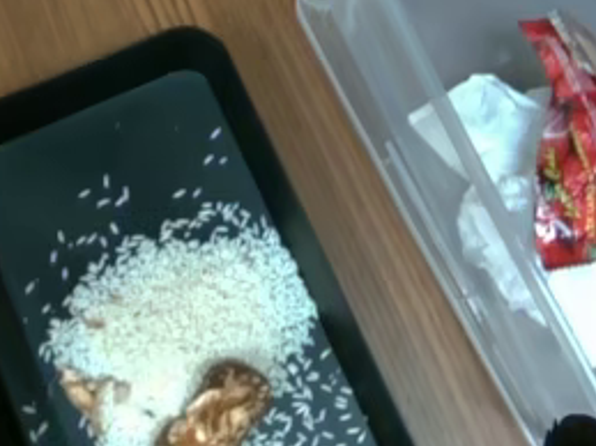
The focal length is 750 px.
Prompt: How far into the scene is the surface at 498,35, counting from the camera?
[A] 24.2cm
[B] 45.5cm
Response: B

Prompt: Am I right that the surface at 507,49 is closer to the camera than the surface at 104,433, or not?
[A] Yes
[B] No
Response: B

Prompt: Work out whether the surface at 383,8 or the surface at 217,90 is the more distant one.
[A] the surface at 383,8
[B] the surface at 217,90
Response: B

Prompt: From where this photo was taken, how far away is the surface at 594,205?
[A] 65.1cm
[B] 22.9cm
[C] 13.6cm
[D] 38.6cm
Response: D

